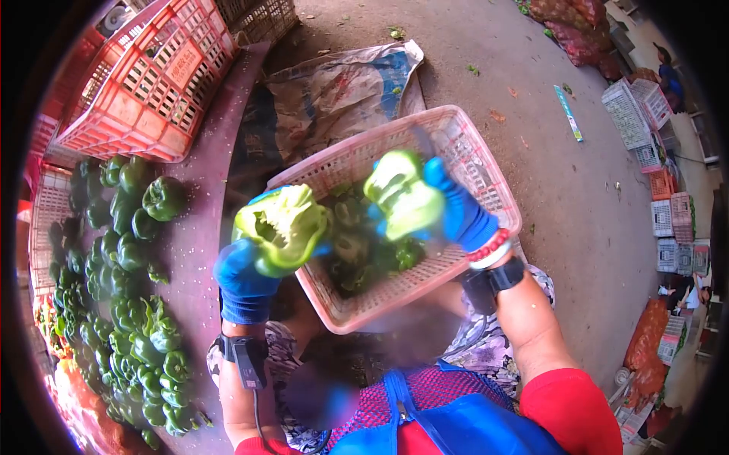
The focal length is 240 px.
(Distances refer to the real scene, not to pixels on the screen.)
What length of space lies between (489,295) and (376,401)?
0.676 ft

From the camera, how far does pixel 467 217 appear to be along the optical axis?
0.882 ft

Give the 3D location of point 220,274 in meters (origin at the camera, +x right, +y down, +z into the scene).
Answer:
(-0.157, 0.032, 0.203)

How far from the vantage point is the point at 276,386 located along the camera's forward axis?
0.298 m

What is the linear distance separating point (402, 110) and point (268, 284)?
0.744 meters

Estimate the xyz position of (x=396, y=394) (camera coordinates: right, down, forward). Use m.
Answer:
(0.031, 0.193, 0.251)

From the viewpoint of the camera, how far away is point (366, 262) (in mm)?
691

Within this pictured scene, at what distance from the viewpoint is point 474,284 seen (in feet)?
0.930

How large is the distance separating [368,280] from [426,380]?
1.409 feet

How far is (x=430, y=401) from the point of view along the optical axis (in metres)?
0.223

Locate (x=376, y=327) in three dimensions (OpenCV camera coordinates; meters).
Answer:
(0.013, 0.280, 0.744)

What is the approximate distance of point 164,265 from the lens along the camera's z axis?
0.352 m

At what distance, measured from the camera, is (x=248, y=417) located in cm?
21.5

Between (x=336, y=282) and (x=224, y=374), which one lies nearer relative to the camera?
(x=224, y=374)

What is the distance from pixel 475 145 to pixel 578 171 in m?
0.960

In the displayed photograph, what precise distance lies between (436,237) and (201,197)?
43.4cm

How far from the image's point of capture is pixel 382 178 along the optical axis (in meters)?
0.263

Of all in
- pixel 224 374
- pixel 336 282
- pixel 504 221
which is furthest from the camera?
pixel 336 282

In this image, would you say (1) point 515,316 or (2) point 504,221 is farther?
(2) point 504,221

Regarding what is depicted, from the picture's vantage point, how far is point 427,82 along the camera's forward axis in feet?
2.532

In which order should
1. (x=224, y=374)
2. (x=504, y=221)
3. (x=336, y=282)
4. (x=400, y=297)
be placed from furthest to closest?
1. (x=336, y=282)
2. (x=504, y=221)
3. (x=400, y=297)
4. (x=224, y=374)

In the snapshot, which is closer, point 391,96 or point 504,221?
point 504,221

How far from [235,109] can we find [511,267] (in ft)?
1.880
